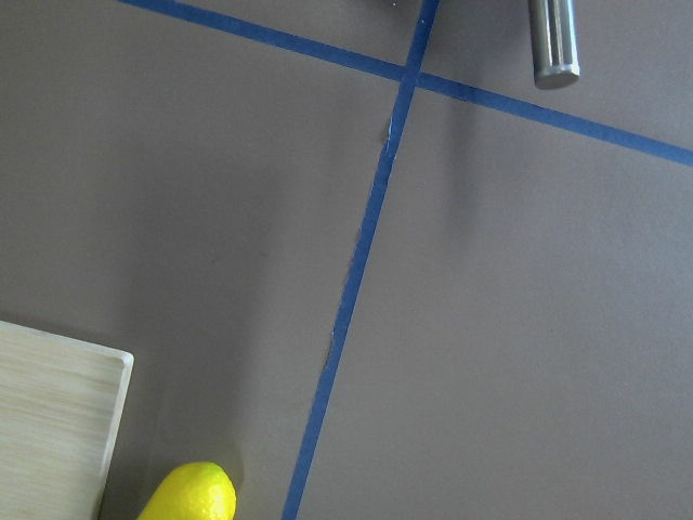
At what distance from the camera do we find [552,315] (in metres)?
0.348

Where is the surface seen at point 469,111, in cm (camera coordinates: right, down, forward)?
(8.2, -9.9, 33.6)

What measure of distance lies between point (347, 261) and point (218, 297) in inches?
3.55

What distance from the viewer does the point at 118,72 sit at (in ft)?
1.068

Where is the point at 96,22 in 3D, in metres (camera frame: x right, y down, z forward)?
(-0.163, -0.153, 0.323)

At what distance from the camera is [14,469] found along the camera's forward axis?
1.080ft

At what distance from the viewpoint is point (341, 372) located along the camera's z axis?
344 mm

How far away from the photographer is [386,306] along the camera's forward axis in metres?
0.342

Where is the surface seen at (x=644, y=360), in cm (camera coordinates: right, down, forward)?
(20.9, 7.2, 35.2)

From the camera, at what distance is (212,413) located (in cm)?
34.2

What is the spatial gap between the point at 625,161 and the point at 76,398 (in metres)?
0.401

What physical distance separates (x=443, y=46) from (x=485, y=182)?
95 millimetres

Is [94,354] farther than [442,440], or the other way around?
[442,440]

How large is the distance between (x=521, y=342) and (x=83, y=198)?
0.311 metres

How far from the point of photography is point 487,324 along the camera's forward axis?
346mm

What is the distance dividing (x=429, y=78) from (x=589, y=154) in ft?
0.398

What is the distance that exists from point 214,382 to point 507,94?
27.8cm

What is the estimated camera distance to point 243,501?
1.138ft

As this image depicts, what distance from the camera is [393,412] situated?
0.347m
